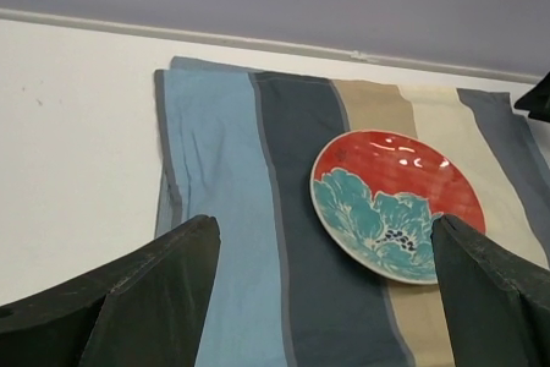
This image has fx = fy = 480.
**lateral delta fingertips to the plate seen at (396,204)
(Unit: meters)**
For the plate seen at (396,204): 0.068 meters right.

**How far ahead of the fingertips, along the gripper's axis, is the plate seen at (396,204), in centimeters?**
Around 24.1 centimeters to go.

